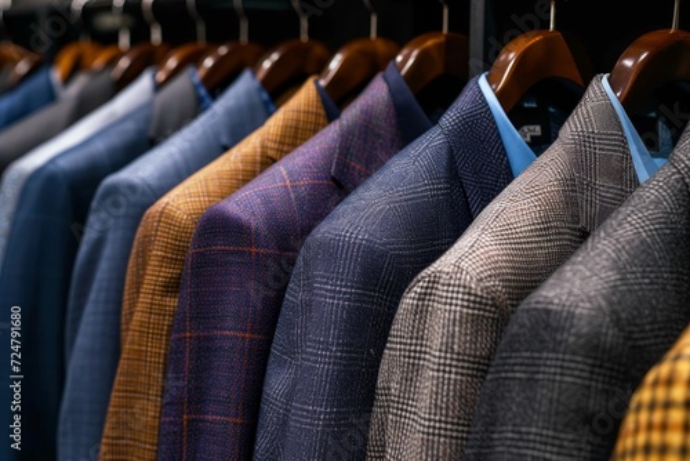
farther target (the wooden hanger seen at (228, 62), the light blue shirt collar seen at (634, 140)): the wooden hanger
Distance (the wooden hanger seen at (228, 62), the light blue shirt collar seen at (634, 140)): 2.3 ft
